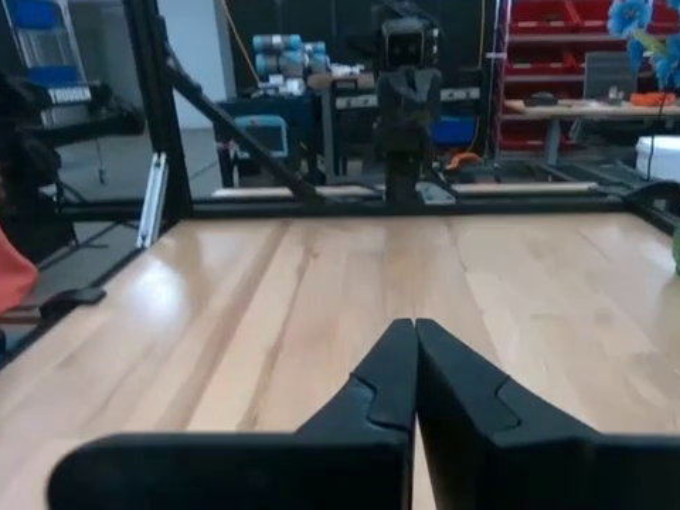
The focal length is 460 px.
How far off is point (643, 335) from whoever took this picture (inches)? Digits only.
15.3
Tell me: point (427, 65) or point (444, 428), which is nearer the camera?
point (444, 428)
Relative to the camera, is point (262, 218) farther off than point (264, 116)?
nope
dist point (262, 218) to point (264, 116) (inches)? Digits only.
81.2
